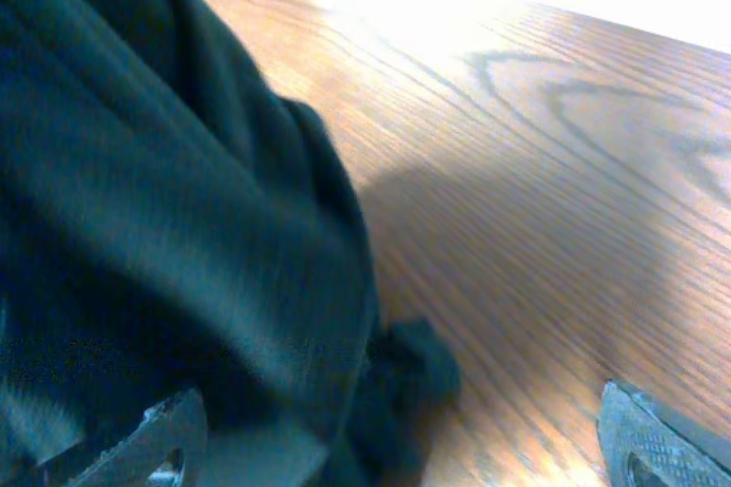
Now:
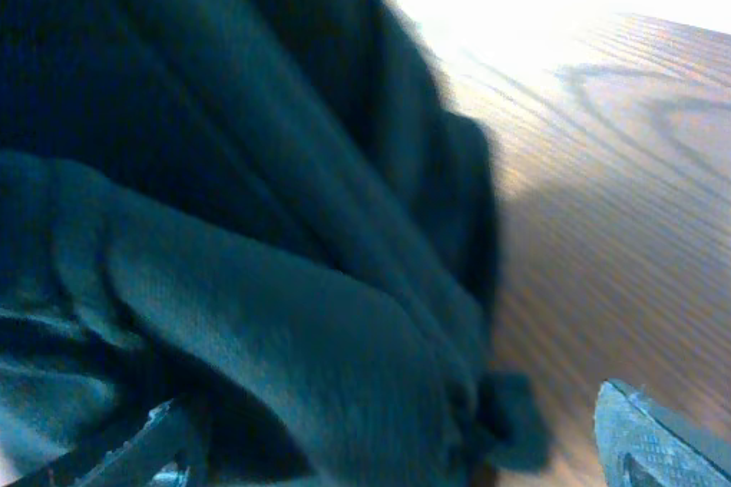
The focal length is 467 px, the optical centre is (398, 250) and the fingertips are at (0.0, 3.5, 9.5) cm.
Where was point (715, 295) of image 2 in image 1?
[595, 262]
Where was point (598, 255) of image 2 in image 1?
[494, 228]
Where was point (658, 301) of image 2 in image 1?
[545, 269]
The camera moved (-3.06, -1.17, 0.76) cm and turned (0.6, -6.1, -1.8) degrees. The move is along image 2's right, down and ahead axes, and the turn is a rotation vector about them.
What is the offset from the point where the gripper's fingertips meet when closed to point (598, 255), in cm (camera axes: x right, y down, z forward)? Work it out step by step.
Match in image 1: (494, 228)
Lens distortion: small
Corrected for the turn = (494, 228) rotated by (-0.6, 6.1, 1.8) degrees = (548, 236)
Shift in x = 548 − 598 = -50 px
Pixels from centre = 548 − 398 = 150 px
Depth = (focal length × move right − pixels from centre × move ahead) / shift = (467 × (-3.06) − 150 × 0.76) / (-50) = (-1429.02 − 114) / (-50) = -1543.02 / (-50) = 30.9 cm
Right of the camera = (x − centre x) × depth / focal length = (598 − 398) × 30.9 / 467 = 13.2 cm
Down from the camera = (y − centre y) × depth / focal length = (255 − 250) × 30.9 / 467 = 0.3 cm
Offset = (right, down, depth) − fingertips = (13.2, 0.3, 30.9) − (0.0, 3.5, 9.5) = (13.2, -3.2, 21.4) cm
Would the fingertips close on that exact spot? no
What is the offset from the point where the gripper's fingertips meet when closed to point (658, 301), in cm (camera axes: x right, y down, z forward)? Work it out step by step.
Match in image 1: (545, 269)
Lens distortion: small
Corrected for the turn = (545, 269) rotated by (-0.6, 6.1, 1.8) degrees = (601, 280)
Shift in x = 601 − 658 = -57 px
Pixels from centre = 601 − 398 = 203 px
Depth = (focal length × move right − pixels from centre × move ahead) / shift = (467 × (-3.06) − 203 × 0.76) / (-57) = (-1429.02 − 154.28) / (-57) = -1583.3 / (-57) = 27.8 cm
Right of the camera ≈ 15.7 cm
Down from the camera ≈ 3.1 cm
Offset = (right, down, depth) − fingertips = (15.7, 3.1, 27.8) − (0.0, 3.5, 9.5) = (15.7, -0.4, 18.3) cm
Would the fingertips close on that exact spot? no
